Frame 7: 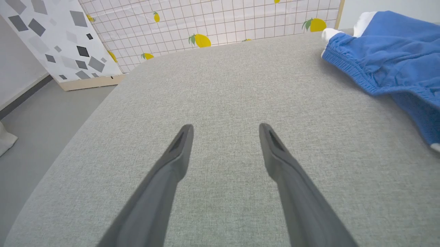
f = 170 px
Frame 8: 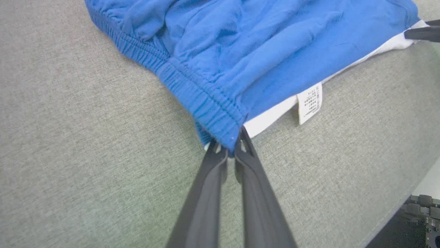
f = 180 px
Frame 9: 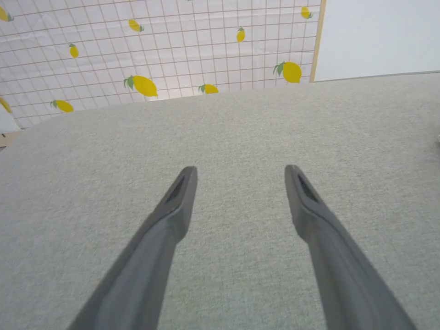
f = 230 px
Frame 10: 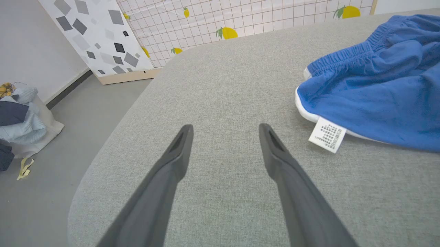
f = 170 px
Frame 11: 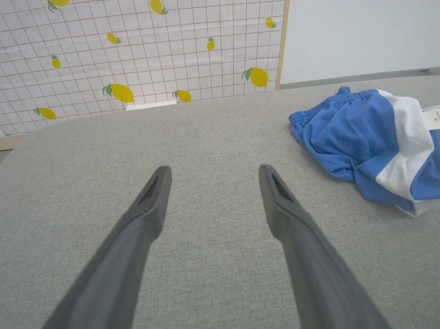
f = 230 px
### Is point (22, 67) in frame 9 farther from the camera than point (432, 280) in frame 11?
Yep

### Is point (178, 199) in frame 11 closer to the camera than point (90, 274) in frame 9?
Nope

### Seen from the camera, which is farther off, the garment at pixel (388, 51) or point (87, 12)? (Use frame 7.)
Point (87, 12)

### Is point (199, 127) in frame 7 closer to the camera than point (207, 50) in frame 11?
Yep

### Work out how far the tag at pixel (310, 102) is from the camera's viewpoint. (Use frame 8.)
139mm

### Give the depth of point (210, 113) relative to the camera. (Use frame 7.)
233mm

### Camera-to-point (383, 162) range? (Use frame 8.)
150mm

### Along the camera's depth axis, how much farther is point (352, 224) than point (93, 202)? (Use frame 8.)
21mm

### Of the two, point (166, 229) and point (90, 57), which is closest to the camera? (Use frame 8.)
Point (166, 229)

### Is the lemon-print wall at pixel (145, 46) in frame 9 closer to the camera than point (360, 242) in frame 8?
Nope

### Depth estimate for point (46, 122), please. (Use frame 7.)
1011mm

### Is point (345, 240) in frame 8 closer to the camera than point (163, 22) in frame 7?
Yep

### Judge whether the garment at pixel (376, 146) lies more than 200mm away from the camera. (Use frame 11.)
Yep

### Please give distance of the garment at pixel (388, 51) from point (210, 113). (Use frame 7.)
254mm

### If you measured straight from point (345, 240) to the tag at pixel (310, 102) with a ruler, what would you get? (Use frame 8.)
108mm

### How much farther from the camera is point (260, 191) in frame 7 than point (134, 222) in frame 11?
81mm

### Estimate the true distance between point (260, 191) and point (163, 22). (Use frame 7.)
954mm

